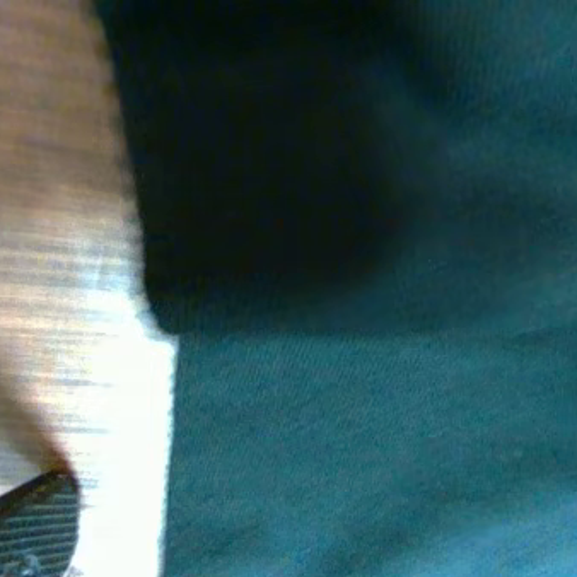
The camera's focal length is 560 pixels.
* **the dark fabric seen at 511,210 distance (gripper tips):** 5.6 cm
